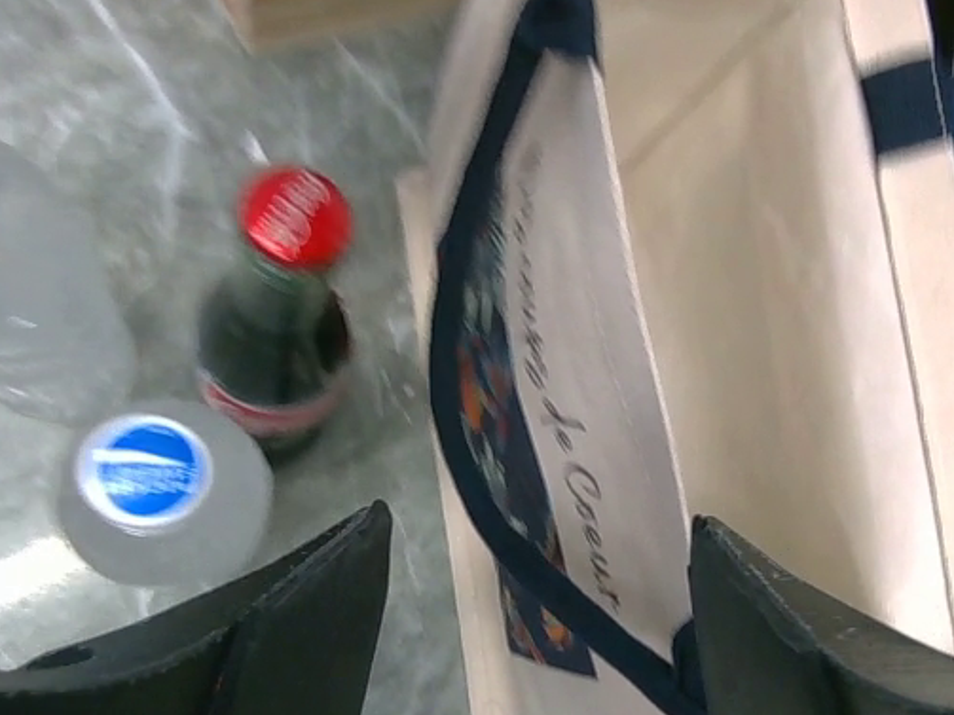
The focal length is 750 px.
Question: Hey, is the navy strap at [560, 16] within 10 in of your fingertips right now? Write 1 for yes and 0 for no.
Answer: 1

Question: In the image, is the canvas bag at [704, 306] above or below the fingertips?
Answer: Above.

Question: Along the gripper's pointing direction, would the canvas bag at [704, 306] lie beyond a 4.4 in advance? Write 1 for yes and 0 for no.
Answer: 1

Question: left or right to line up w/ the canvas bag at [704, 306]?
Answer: Right.

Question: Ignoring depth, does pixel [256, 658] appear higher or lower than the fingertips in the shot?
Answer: Lower.

